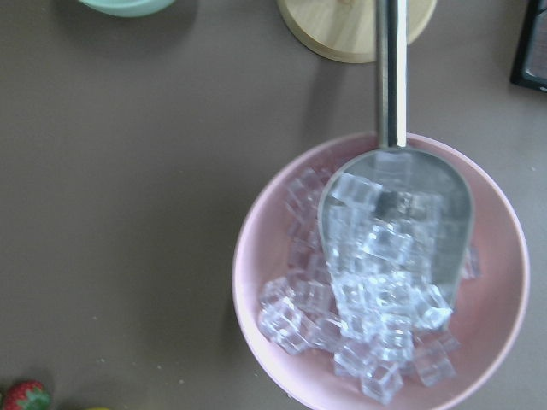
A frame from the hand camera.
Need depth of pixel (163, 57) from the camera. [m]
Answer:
0.366
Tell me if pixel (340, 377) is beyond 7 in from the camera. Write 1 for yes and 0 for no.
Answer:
1
